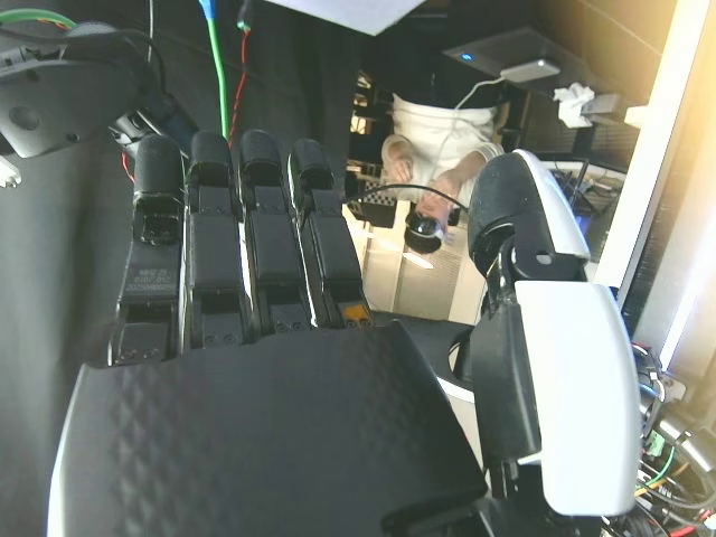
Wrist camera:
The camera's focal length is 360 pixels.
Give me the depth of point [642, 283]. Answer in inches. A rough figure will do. It's 15 inches away.
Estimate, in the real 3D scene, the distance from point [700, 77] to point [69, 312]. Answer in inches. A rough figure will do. 33 inches or so.
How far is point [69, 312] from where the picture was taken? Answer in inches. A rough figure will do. Looks like 21 inches.
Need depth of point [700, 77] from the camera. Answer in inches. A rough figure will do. 13 inches from the camera.
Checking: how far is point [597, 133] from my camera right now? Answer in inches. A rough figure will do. It's roughly 51 inches from the lens.
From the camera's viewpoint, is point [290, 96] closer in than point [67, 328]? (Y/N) N
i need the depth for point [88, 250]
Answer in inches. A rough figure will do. About 21 inches.
